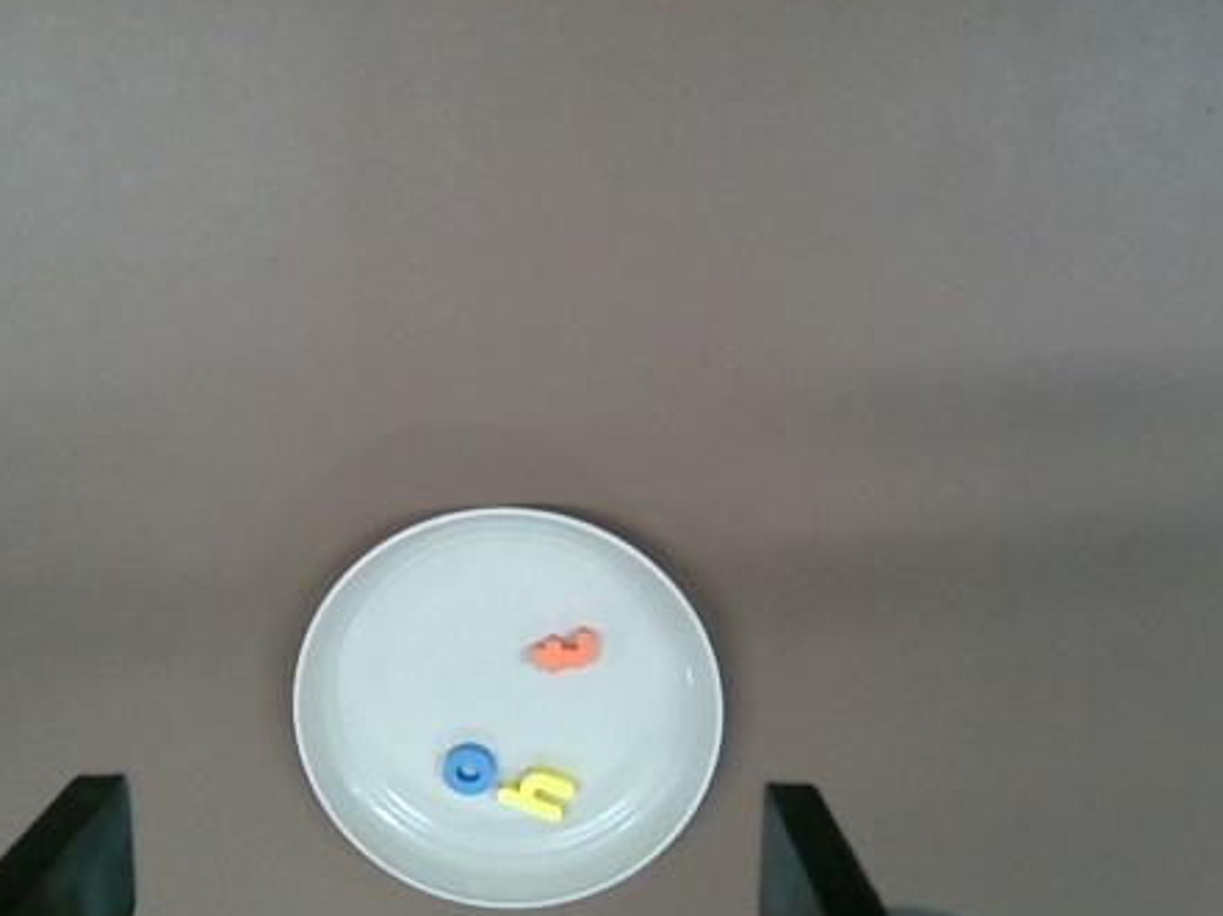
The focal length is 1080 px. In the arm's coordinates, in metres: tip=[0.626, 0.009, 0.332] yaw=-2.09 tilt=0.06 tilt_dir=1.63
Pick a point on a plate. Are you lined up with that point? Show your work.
Plate: at (444, 646)
Spot straight below the gripper: (533, 437)
Error right in the picture ≈ -0.044 m
Error up in the picture ≈ -0.100 m
Picture right, in the arm's axes = (cos(yaw), sin(yaw)) = (cos(-2.09), sin(-2.09)) = (-0.496, -0.868)
Picture up, in the arm's axes = (-sin(yaw), cos(yaw)) = (0.868, -0.496)
Move = error right · picture right + error up · picture up = -0.044 · (-0.496, -0.868) + (-0.100) · (0.868, -0.496) = (-0.065, 0.088) m
Target = tip + move = (0.626, 0.009) + (-0.065, 0.088) = (0.561, 0.097) m
Distance to move = √((-0.065)² + 0.088²) = 0.109 m
Lined up (within 0.02 m)? 0.109 ≥ 0.02, so no
